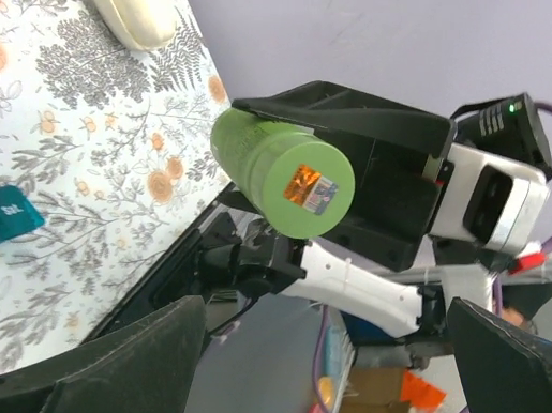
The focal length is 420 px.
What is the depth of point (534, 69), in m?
0.576
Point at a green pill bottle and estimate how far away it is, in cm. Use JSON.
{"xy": [294, 177], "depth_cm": 19.7}
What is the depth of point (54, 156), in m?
0.386
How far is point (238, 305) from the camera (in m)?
0.616
